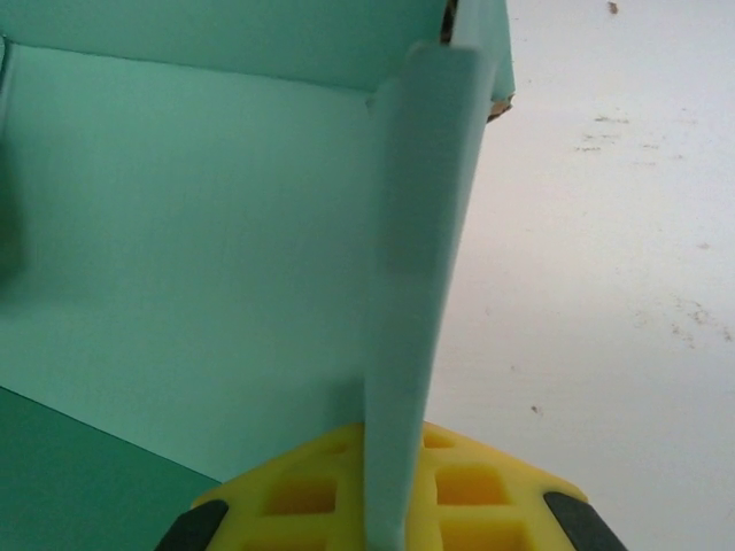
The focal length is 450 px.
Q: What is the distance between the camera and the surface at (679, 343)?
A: About 21.4 cm.
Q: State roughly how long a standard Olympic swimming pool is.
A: A standard Olympic swimming pool is 50 metres long.
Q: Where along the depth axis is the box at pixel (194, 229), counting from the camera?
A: About 12.4 cm.
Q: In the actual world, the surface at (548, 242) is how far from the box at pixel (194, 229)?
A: About 18.6 cm.
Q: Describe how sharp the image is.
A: Somewhat soft and slightly blurry.
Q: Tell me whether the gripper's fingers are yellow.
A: Yes, the gripper's fingers are yellow.
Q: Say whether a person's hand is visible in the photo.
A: No, no hand is visible.
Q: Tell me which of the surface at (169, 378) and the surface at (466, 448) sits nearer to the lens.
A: The surface at (466, 448).
